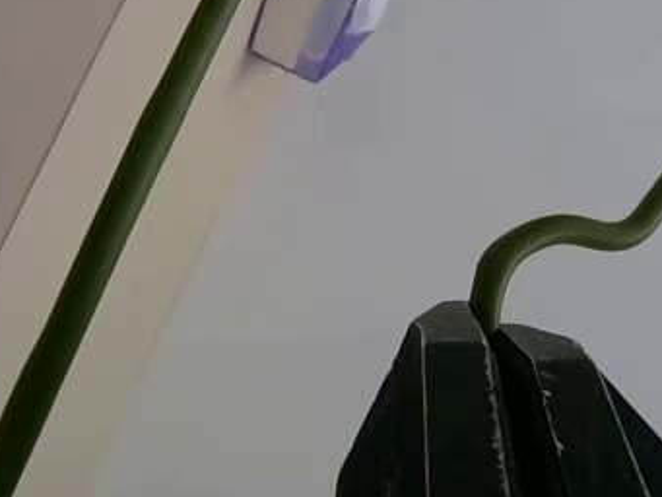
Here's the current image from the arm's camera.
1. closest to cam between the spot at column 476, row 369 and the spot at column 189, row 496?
The spot at column 476, row 369.
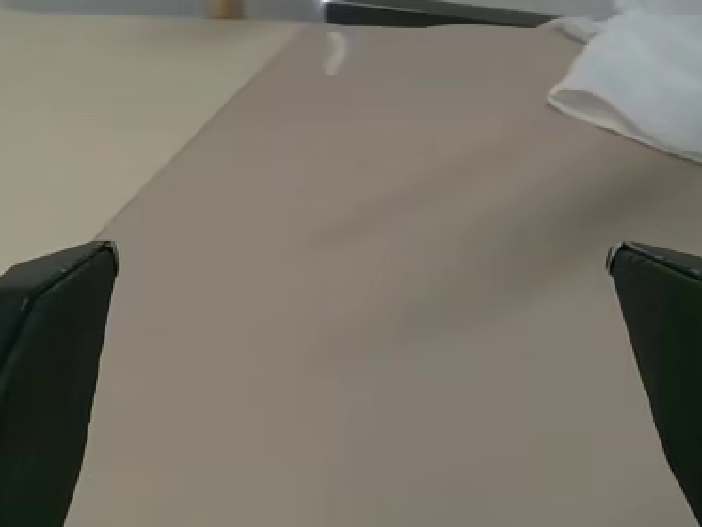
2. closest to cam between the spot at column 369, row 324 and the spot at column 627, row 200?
The spot at column 369, row 324.
